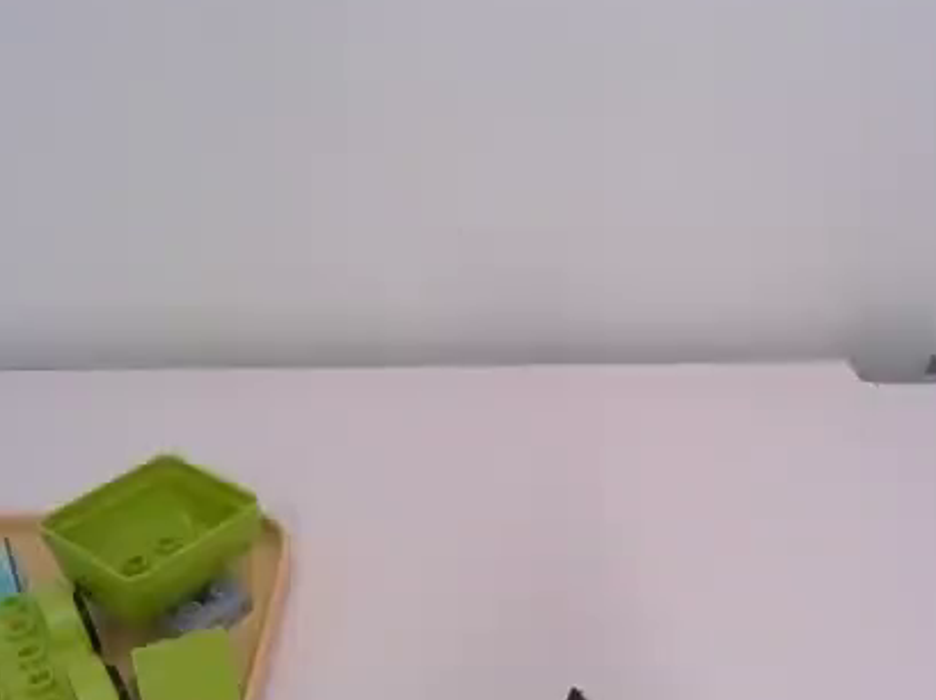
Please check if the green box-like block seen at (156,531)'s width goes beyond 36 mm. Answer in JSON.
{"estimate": true}

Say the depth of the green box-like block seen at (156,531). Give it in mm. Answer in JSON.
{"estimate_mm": 376}

